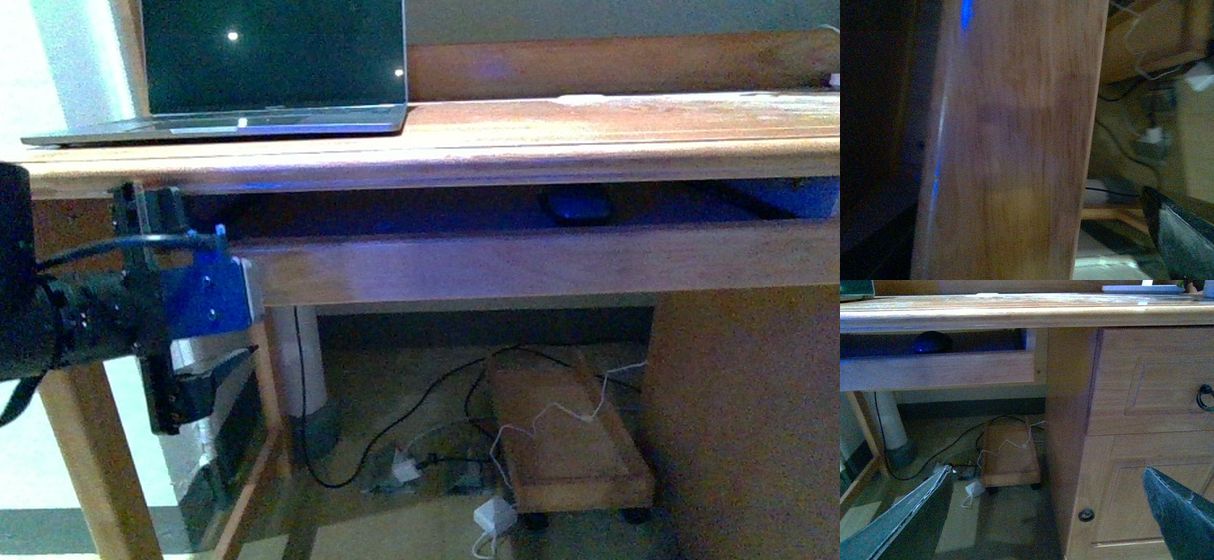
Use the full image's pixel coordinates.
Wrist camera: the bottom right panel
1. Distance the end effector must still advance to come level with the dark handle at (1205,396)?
About 0.309 m
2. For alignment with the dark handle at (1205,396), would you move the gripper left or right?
Right
